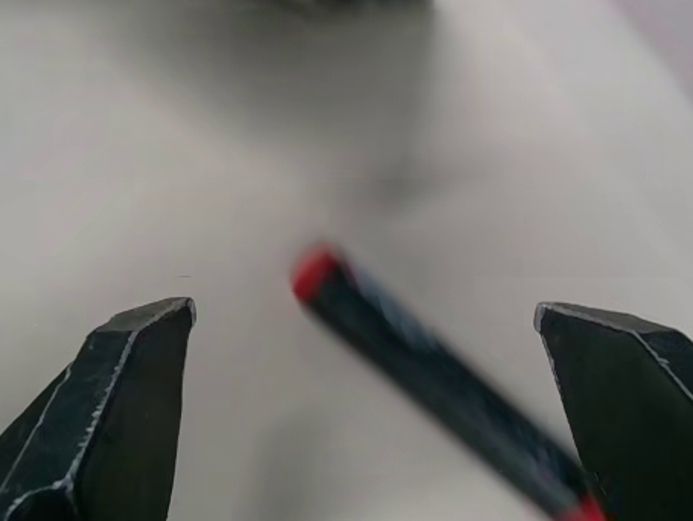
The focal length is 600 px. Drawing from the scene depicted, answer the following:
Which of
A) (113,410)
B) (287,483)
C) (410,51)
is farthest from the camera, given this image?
(410,51)

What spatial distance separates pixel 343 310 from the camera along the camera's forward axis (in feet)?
0.536

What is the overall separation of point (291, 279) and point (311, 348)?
0.069ft

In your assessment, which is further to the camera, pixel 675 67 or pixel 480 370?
pixel 675 67

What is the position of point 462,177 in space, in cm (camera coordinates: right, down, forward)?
(3.9, -2.8, 20.7)

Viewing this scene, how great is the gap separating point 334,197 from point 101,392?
5.12 inches

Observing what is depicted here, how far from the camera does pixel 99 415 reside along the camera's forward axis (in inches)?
2.48

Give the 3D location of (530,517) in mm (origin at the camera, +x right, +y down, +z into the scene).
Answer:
(50, 70, 165)

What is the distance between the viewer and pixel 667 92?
261 mm

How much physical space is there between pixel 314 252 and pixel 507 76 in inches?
4.53

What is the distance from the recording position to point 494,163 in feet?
0.700

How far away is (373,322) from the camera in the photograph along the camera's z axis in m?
0.165

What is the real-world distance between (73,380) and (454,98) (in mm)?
186

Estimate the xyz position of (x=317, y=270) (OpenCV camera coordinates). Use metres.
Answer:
(-0.008, 0.003, 0.170)

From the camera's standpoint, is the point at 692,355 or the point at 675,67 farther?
the point at 675,67

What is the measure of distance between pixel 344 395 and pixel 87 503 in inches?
4.30

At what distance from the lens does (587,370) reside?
90 mm

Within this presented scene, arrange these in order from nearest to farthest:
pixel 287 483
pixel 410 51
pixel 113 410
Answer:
pixel 113 410 < pixel 287 483 < pixel 410 51

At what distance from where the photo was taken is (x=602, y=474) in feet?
0.276

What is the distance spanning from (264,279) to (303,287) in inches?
0.47

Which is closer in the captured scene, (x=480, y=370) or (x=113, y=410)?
(x=113, y=410)

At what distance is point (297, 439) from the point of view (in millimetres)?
153

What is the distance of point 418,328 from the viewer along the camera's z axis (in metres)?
0.169
